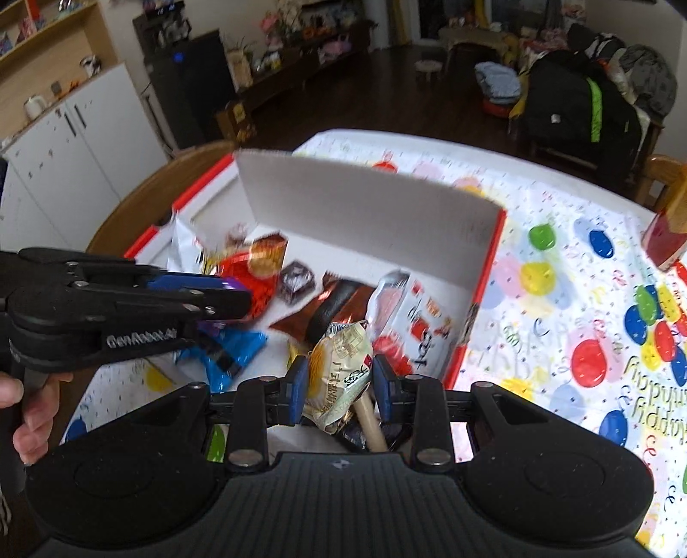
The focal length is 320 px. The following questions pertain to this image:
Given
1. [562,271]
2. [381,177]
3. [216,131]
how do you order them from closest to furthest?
[381,177], [562,271], [216,131]

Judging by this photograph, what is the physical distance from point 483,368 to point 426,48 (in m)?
4.608

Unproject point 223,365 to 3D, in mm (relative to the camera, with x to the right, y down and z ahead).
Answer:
(-95, 65, 248)

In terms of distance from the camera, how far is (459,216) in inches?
9.43

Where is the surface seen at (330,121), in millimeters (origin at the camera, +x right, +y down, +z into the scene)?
(-63, -1187, 2106)

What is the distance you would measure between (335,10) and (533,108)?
306.5 cm

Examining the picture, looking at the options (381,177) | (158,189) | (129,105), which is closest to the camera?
(381,177)

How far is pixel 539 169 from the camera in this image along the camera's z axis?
0.398 m

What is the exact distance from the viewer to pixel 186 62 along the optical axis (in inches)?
57.87

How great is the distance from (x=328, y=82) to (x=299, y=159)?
306.0cm

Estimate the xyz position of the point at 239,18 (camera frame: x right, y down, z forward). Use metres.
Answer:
(-0.850, -2.283, 1.927)

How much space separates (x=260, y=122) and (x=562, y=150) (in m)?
2.159

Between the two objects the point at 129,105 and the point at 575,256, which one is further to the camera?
the point at 129,105

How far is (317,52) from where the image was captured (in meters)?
2.581

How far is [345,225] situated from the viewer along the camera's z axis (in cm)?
31.8

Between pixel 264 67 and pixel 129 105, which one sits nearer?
pixel 129 105

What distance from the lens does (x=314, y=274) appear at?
1.096 feet

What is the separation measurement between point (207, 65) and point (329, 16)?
2.241m

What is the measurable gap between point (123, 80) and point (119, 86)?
0.143 ft

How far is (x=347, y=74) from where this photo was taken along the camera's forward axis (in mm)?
2802

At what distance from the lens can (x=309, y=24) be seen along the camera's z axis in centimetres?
258.5

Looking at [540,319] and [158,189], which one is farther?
[158,189]

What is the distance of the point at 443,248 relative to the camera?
0.899 feet
